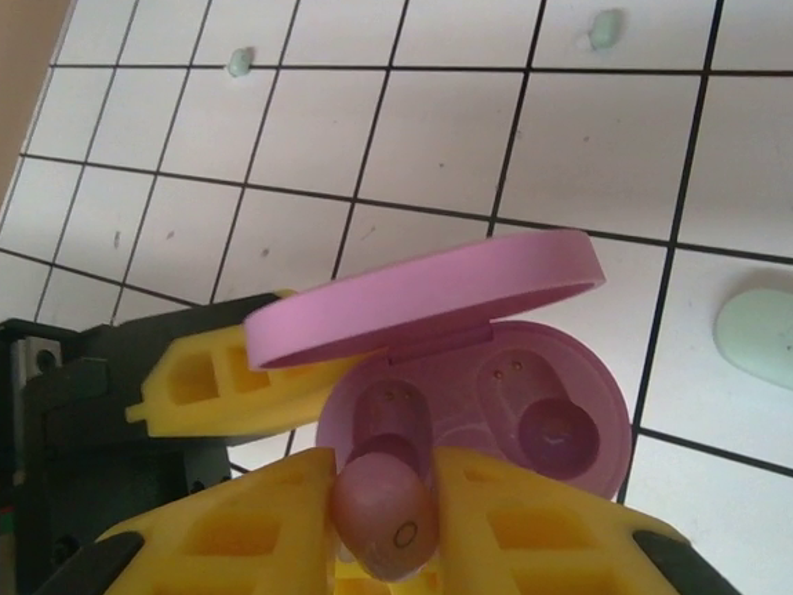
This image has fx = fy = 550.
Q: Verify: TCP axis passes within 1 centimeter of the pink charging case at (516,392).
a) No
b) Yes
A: a
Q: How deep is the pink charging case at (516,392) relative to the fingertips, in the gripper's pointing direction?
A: 1.6 centimeters
